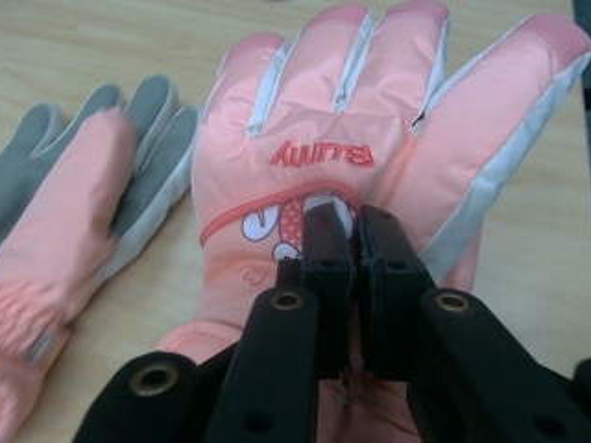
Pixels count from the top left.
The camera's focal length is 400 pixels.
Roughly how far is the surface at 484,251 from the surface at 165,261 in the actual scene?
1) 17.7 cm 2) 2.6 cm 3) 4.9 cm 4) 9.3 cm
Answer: 1
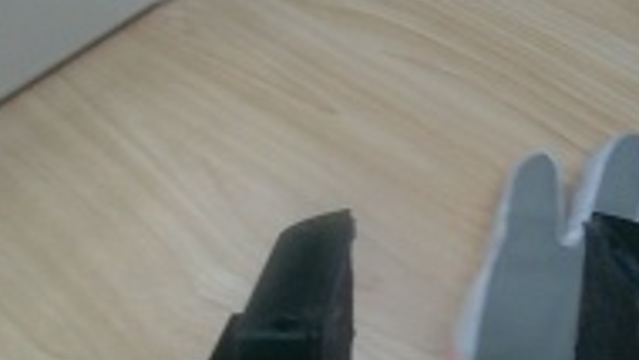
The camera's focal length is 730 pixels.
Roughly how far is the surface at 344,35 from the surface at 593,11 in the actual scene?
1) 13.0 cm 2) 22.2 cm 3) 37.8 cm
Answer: 1
